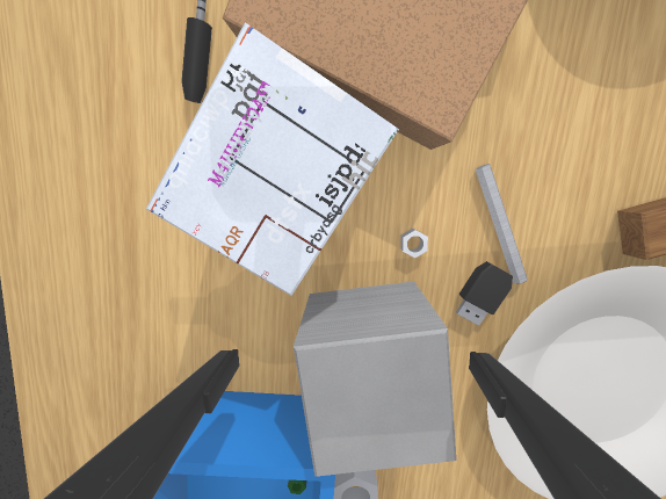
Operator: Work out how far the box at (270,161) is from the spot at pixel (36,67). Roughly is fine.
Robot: Going straight from the box at (270,161) to the spot at pixel (36,67) covers 15 centimetres.
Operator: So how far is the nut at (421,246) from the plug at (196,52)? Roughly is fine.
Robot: The actual distance between the nut at (421,246) and the plug at (196,52) is close to 14 centimetres.
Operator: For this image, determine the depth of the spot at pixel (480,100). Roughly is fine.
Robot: Looking through the camera, the spot at pixel (480,100) is about 15 centimetres away.
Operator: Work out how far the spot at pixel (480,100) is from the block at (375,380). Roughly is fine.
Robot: The straight-line distance between the spot at pixel (480,100) and the block at (375,380) is 14 centimetres.
